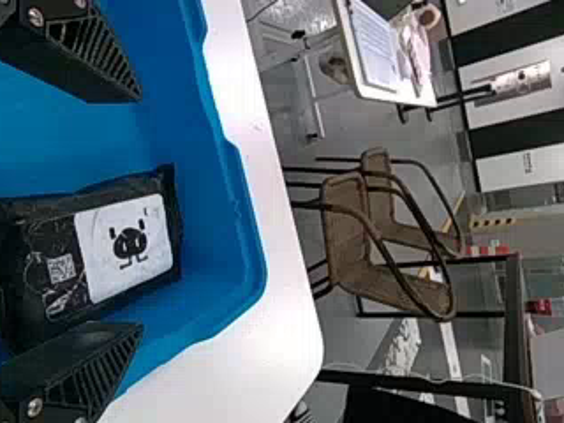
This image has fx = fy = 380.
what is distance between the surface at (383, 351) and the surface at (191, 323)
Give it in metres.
I'd say 2.836 m.

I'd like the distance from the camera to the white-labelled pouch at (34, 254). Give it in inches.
Its depth is about 7.6 in.

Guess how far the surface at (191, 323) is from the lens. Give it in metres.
0.239 m, roughly.

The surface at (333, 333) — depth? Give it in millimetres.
2228 mm.

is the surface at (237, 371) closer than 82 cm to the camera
Yes

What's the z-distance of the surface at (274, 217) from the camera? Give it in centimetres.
Roughly 46.3 cm.

